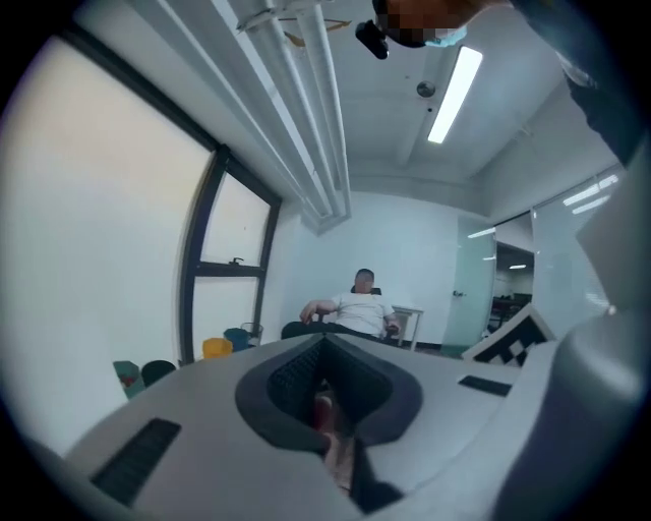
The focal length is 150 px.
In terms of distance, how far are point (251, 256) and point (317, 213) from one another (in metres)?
1.354

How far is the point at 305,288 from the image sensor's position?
2.454m

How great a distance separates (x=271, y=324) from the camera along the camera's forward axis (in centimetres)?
160.6

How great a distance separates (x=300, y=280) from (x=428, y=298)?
2.000m

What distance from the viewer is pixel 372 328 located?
105.9cm

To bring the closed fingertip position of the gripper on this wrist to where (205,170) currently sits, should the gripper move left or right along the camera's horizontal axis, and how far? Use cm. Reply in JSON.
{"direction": "left", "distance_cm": 81.9}

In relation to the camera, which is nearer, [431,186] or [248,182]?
[248,182]

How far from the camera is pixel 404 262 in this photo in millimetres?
2232

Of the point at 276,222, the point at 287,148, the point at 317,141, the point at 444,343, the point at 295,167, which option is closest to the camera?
the point at 317,141

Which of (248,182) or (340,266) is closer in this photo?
(248,182)

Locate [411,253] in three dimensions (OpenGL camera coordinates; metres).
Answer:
(1.377, 0.094, -2.220)

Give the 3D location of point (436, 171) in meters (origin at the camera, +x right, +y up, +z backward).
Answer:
(2.125, 1.669, -2.261)

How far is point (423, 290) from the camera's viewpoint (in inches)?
83.25

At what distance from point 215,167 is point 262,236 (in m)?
0.884

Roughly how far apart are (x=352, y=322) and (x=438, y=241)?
209.3cm

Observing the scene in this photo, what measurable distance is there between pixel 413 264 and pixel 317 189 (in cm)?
179.3

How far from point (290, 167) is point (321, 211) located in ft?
3.790

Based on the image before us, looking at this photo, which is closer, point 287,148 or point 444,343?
point 287,148

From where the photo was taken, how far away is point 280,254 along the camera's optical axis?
1.663 meters

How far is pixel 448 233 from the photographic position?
2.108 meters

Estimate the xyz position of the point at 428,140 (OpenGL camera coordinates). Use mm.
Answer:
(1747, 1989, -1871)

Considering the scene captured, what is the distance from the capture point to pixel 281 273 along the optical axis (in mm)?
1640

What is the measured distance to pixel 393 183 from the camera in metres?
2.420

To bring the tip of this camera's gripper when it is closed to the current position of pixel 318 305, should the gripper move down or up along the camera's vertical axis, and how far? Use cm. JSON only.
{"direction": "down", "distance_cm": 29.3}

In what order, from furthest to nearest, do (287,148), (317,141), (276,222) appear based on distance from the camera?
(276,222) → (287,148) → (317,141)

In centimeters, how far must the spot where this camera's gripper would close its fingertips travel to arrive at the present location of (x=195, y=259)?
111.9

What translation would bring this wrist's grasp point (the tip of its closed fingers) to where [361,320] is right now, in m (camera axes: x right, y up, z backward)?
(0.278, -0.407, -0.995)
